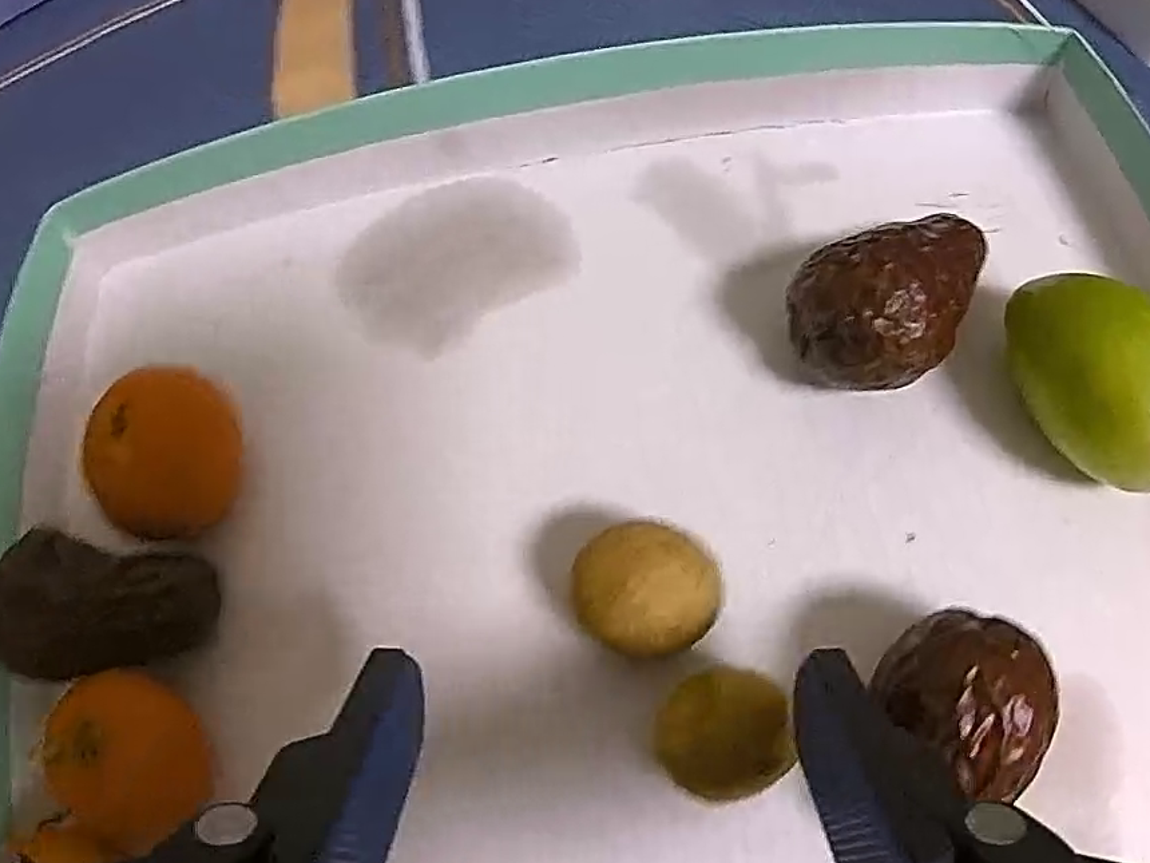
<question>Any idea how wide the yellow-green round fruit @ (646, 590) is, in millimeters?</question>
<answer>26</answer>
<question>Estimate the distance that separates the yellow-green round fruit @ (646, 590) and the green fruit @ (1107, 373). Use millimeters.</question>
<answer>96</answer>
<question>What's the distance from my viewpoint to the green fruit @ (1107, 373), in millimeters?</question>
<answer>134</answer>
